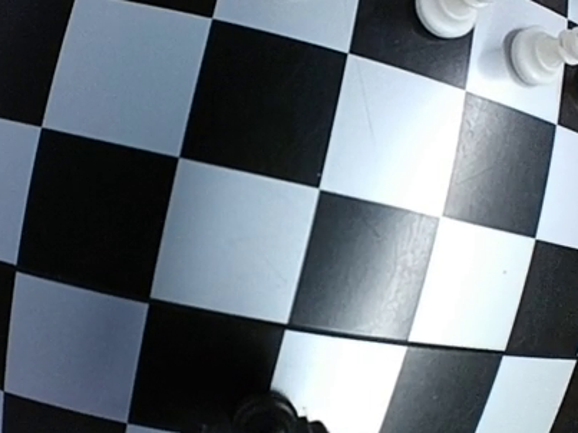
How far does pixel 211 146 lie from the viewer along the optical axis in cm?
10.4

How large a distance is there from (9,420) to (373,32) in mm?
129

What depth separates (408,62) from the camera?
4.33 inches

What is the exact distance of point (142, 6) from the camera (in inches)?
3.83

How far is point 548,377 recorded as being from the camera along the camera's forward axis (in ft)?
0.427

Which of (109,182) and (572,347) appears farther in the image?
(572,347)

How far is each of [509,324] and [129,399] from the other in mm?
100

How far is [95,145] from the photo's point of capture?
9.9 centimetres

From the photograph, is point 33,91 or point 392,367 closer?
point 33,91

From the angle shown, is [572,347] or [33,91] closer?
[33,91]

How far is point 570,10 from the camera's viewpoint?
11.8 cm

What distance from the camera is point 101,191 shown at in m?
0.100

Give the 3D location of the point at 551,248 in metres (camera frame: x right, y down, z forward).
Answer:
(0.073, 0.010, 0.124)

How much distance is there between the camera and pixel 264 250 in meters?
0.109

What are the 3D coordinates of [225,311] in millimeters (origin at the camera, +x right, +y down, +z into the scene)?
(-14, 21, 109)

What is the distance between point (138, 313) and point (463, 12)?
0.329 feet

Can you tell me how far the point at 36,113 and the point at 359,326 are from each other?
0.088 meters

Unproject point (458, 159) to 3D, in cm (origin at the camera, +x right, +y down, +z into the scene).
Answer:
(4.1, -1.3, 11.5)

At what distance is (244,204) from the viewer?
107 mm

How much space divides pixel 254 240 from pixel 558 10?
0.105 m
